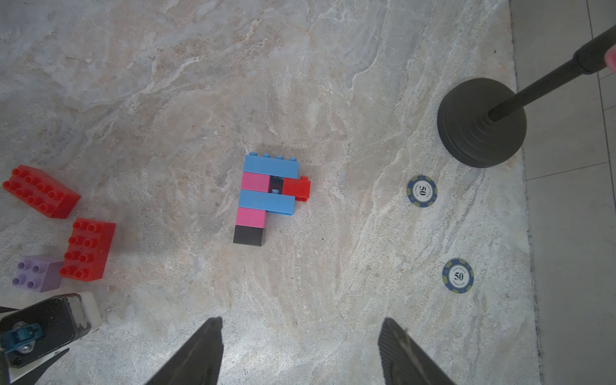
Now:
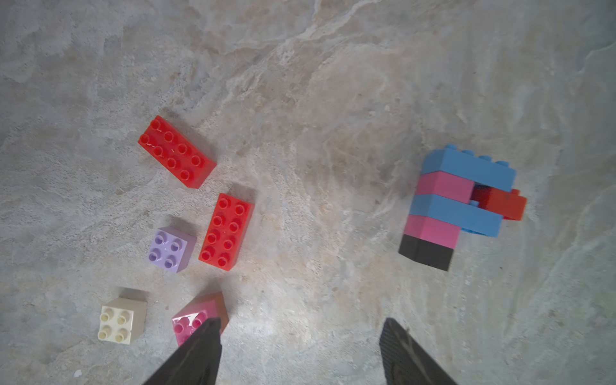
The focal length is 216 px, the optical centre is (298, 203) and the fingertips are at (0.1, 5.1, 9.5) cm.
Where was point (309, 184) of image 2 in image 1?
[160, 200]
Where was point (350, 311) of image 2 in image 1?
[206, 298]
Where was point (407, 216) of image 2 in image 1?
[237, 210]
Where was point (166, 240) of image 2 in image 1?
[31, 265]
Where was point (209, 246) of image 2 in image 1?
[66, 262]
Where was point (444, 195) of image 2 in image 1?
[249, 189]
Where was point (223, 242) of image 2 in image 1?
[79, 257]
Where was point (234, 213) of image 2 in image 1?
[87, 231]
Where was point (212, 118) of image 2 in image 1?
[75, 160]
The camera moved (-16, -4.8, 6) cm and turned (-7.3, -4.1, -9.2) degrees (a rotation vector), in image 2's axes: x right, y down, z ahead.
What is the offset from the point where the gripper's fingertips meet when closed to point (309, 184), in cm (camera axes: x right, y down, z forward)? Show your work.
Same point in image 1: (160, 200)
Lens distortion: small
Without the rotation = (160, 200) rotated by (7.3, 4.1, 9.2) degrees = (183, 153)
Shift in x = 183 - 309 = -126 px
Pixels from centre = 183 - 298 = -115 px
Depth = (focal length * move right - pixels from centre * move ahead) / shift = (216 * (-16) - (-115) * 6) / (-126) = (-3456 - (-690)) / (-126) = -2766 / (-126) = 22.0 cm
Right of the camera = (x - centre x) * depth / focal length = (309 - 298) * 22.0 / 216 = 1.1 cm
Down from the camera = (y - centre y) * depth / focal length = (184 - 203) * 22.0 / 216 = -1.9 cm
From the fingertips = (right, down, depth) - fingertips = (1.1, -1.9, 22.0) - (0.1, 5.1, 9.5) = (1.0, -7.0, 12.5) cm
If I closed now, would that point be between the fingertips? no
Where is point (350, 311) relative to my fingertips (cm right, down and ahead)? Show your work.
Same point in image 1: (206, 298)
Lens distortion: small
Without the rotation = (206, 298) rotated by (7.3, 4.1, 9.2) degrees = (216, 251)
Shift in x = 216 - 350 = -134 px
Pixels from centre = 216 - 298 = -82 px
Depth = (focal length * move right - pixels from centre * move ahead) / shift = (216 * (-16) - (-82) * 6) / (-134) = (-3456 - (-492)) / (-134) = -2964 / (-134) = 22.1 cm
Right of the camera: about 5.3 cm
Down from the camera: about 10.3 cm
From the fingertips = (right, down, depth) - fingertips = (5.3, 10.3, 22.1) - (0.1, 5.1, 9.5) = (5.2, 5.2, 12.6) cm
If I closed now, would that point be between the fingertips? no
